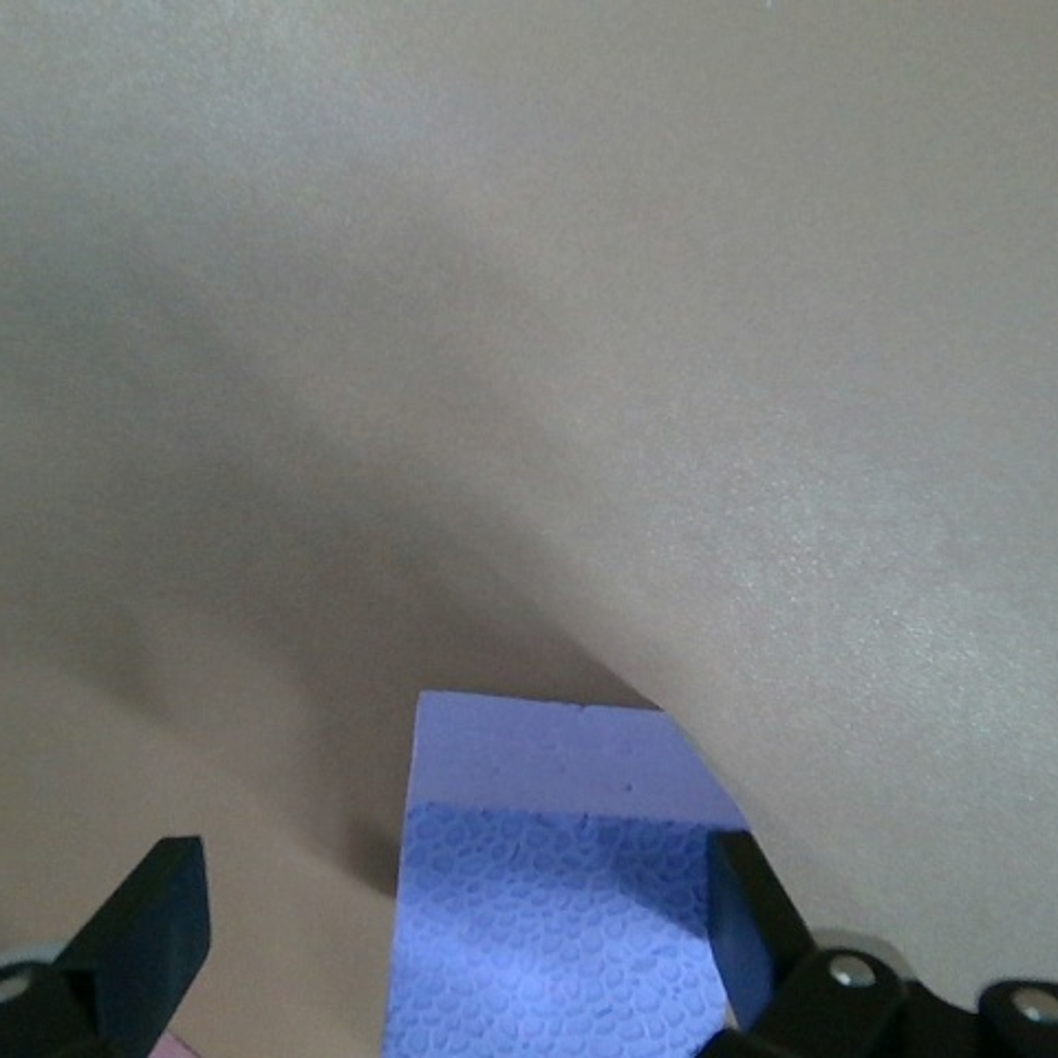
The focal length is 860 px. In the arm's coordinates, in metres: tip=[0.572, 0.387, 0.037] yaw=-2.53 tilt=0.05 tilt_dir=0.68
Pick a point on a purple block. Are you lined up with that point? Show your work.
Purple block: pixel (565, 882)
Where the gripper would land: (457, 843)
Gap right in the picture ≈ 0.020 m
Gap up in the picture ≈ 0.003 m
Picture right, in the arm's axes = (cos(yaw), sin(yaw)) = (cos(-2.53), sin(-2.53)) = (-0.819, -0.574)
Picture up, in the arm's axes = (-sin(yaw), cos(yaw)) = (0.574, -0.819)
Move = gap right · picture right + gap up · picture up = 0.020 · (-0.819, -0.574) + 0.003 · (0.574, -0.819) = (-0.015, -0.014) m
New position = tip + move = (0.572, 0.387) + (-0.015, -0.014) = (0.557, 0.373) m
Length of the move = √((-0.015)² + (-0.014)²) = 0.021 m
Lined up (within 0.02 m)? 0.021 ≥ 0.02, so no
